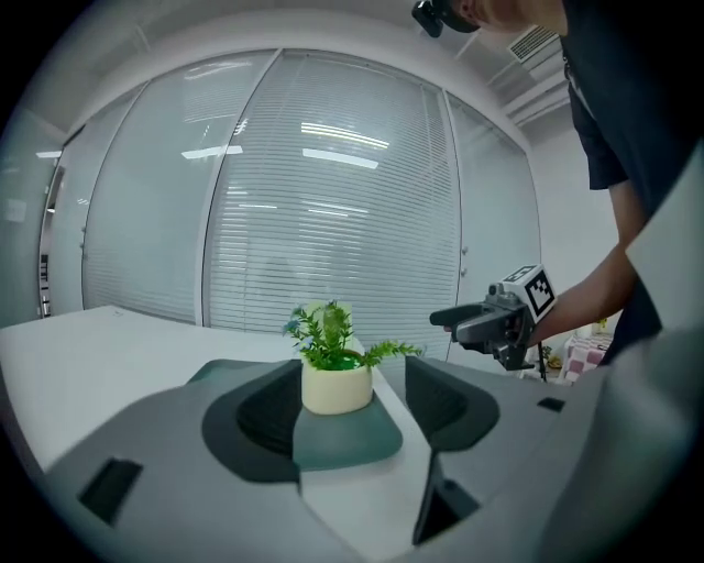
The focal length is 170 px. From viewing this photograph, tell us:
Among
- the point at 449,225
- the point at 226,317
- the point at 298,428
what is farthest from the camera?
the point at 449,225

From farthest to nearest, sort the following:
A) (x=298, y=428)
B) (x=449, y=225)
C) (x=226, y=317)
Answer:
(x=449, y=225), (x=226, y=317), (x=298, y=428)

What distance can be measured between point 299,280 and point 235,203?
14.88 inches

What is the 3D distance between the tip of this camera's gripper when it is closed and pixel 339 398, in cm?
16.3

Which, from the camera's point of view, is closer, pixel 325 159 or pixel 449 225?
pixel 325 159

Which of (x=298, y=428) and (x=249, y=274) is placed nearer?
(x=298, y=428)

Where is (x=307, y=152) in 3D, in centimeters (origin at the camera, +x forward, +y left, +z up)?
(52.8, 16.7, 50.3)

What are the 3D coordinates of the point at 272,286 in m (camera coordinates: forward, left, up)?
(0.552, 0.278, -0.015)

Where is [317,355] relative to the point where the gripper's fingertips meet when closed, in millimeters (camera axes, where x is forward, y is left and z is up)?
(129, 60, -60)

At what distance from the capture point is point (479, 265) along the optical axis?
66.1cm

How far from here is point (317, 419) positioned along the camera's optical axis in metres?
0.201

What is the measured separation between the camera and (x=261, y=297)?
0.549 metres

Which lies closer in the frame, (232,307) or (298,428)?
(298,428)

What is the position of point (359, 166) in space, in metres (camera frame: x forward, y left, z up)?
(0.563, -0.032, 0.451)

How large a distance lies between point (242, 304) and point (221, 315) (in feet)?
0.337

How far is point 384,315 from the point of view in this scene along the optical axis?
0.601m

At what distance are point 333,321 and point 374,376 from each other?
0.577ft

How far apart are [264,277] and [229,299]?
16.6 centimetres

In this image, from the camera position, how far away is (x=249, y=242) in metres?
0.526

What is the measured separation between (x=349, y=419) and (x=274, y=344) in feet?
1.110

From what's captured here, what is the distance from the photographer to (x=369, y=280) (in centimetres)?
58.8

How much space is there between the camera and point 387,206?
0.586 m

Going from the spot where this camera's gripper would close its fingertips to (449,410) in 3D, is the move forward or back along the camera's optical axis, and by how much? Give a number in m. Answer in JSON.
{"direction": "back", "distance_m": 0.058}

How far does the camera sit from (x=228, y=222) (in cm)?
50.1

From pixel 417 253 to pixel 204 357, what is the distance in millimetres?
752

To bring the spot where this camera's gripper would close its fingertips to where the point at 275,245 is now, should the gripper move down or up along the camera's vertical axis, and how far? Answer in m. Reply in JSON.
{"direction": "up", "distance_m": 0.182}

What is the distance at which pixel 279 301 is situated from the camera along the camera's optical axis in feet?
1.826
